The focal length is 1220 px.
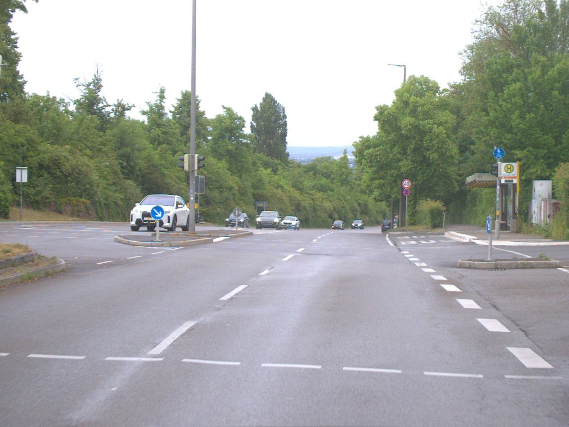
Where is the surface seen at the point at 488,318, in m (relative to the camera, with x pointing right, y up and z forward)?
(2.78, -1.42, 16.56)

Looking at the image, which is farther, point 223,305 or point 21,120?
point 21,120

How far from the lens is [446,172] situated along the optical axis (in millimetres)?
79562

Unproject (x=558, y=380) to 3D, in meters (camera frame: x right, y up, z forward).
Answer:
(2.49, -1.50, 11.05)

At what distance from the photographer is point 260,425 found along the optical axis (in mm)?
8352

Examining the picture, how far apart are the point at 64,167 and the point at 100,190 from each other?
9.99ft

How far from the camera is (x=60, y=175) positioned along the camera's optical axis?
74.5 metres

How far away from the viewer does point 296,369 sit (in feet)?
36.8

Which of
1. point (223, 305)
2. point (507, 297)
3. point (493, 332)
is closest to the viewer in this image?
point (493, 332)

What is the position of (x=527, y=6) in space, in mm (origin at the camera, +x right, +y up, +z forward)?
(12262, 10360, 61339)

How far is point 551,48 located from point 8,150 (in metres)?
32.6

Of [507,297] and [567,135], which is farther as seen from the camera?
[567,135]

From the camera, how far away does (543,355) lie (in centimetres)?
1279

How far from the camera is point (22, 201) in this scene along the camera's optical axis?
63.4 meters

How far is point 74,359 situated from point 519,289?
1183 cm

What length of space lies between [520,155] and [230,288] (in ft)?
126

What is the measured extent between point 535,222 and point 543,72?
6.86 metres

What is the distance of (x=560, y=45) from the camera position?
5722 centimetres

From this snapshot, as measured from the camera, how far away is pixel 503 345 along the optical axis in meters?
13.6

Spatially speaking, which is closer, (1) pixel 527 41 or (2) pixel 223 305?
(2) pixel 223 305

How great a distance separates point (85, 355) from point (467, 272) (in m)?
16.3

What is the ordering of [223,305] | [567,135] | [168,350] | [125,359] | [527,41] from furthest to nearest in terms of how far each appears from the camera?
[527,41], [567,135], [223,305], [168,350], [125,359]

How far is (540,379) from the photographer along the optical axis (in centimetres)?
1110
